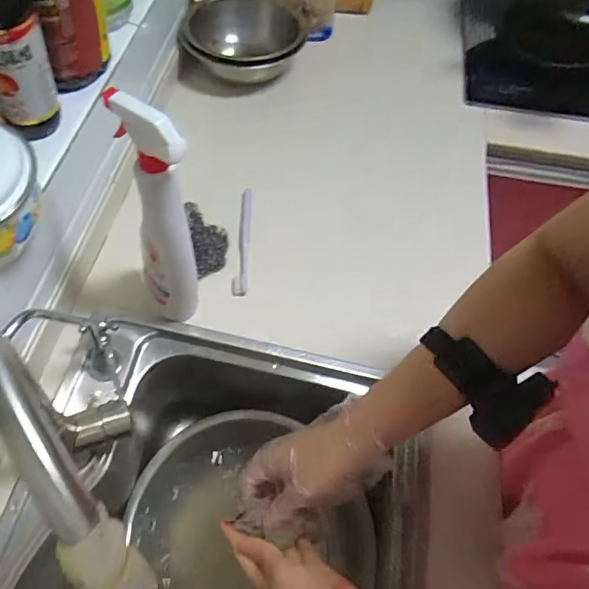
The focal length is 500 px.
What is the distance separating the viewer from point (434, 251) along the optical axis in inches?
43.40

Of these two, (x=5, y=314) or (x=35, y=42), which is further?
(x=5, y=314)

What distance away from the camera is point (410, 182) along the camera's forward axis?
111.2cm

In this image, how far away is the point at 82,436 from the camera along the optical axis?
48.2 cm

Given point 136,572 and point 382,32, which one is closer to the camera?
point 136,572

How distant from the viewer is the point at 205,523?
0.66m

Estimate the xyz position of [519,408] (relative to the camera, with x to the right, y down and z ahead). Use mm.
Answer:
(181, 95, 465)

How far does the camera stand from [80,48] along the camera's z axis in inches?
22.40

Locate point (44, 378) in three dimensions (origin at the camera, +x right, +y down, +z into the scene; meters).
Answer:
(-0.313, 0.105, 0.580)

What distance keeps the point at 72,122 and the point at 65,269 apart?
0.19 meters

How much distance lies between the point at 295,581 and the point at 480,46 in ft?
3.90

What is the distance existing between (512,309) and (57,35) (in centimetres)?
56.4

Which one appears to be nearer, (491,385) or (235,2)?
(491,385)

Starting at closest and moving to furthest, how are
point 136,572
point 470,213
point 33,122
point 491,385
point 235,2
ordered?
point 136,572 → point 491,385 → point 33,122 → point 235,2 → point 470,213

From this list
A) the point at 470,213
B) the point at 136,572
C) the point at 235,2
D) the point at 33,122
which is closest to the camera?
the point at 136,572

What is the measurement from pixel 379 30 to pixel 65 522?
1176 mm

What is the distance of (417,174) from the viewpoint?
1111 millimetres

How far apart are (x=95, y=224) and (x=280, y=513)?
471mm

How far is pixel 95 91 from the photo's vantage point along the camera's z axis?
61.0cm

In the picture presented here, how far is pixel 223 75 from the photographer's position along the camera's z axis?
910mm

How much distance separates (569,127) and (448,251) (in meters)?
0.29

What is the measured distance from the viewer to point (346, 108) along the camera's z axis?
3.811 ft

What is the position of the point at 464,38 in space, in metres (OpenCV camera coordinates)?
(0.362, -0.570, 1.198)
